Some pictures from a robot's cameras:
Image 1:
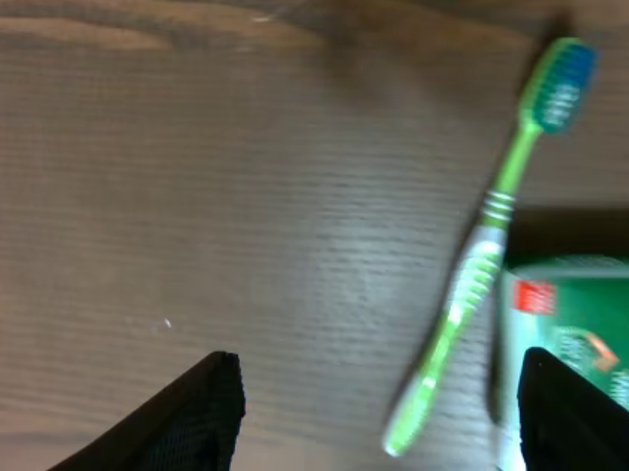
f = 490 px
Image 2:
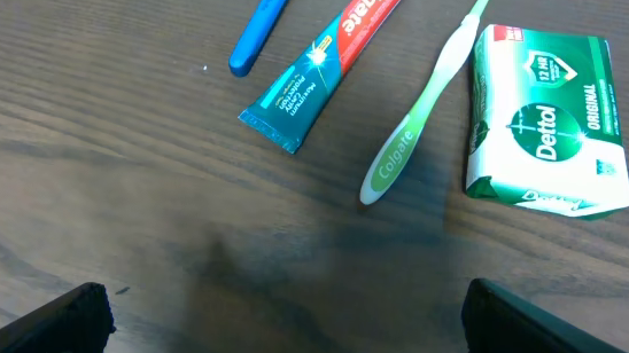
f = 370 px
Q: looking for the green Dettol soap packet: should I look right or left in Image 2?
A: Right
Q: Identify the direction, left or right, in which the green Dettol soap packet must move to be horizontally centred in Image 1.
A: Left
